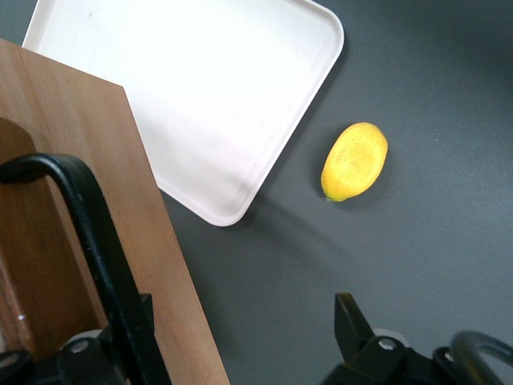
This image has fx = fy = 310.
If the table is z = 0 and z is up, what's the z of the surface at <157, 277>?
Around 7.9 inches.

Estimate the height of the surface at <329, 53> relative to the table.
Around 0.0 inches.

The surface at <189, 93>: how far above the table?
Around 0.0 inches.

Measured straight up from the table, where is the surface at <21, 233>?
Around 10.4 inches.

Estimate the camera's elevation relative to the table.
Around 14.0 inches.

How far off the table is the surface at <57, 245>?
Around 9.9 inches.

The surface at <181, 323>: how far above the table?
Around 7.7 inches.

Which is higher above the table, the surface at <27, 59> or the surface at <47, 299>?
The surface at <47, 299>.

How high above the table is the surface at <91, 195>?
Around 10.4 inches.

